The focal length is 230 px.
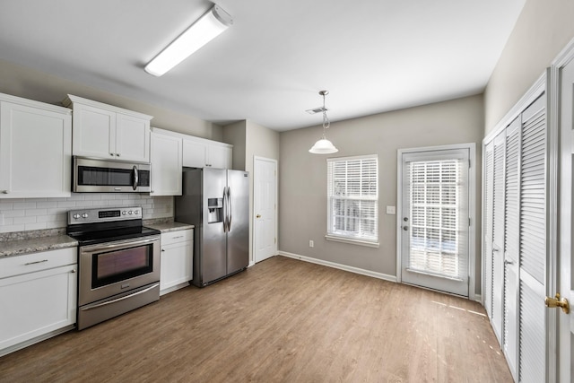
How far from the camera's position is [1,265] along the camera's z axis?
190 centimetres

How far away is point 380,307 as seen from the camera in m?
2.83

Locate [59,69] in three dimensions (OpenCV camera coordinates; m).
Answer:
(-2.49, -1.34, 2.49)

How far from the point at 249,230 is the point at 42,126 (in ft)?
9.75

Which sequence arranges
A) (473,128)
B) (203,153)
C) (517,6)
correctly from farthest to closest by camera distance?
(203,153) → (473,128) → (517,6)

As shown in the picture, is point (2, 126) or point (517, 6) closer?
point (517, 6)

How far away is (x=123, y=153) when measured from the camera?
113 inches

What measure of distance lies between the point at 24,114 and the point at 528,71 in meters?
4.20

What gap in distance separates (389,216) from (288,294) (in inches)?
78.3

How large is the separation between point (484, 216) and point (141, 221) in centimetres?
455

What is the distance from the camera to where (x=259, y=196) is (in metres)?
4.53

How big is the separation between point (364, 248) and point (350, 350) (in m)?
2.01

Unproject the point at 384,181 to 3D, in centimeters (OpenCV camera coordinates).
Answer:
(158, -16, 369)

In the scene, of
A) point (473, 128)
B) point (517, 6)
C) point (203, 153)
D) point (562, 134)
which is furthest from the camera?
point (203, 153)

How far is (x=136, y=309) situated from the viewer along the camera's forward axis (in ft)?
8.96

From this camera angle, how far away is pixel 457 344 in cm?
215

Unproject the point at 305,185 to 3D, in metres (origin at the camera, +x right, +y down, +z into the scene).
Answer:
(0.37, -0.13, 4.63)

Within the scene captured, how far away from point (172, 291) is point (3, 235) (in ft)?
5.99

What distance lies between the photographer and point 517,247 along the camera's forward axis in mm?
1633

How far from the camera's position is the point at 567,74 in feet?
3.47

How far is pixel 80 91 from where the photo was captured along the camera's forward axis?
281 cm

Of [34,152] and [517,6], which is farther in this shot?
[34,152]

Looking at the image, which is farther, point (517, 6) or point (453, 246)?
point (453, 246)
